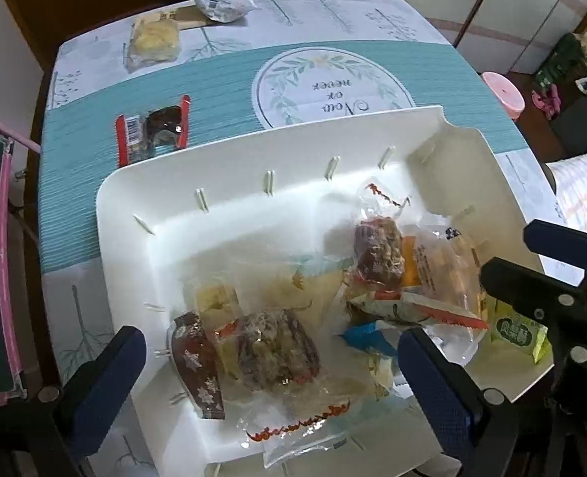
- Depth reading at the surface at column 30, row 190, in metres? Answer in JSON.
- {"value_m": 0.844}
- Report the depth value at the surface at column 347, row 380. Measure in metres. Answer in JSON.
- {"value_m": 0.191}
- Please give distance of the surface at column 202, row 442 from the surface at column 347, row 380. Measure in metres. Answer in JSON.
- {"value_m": 0.127}
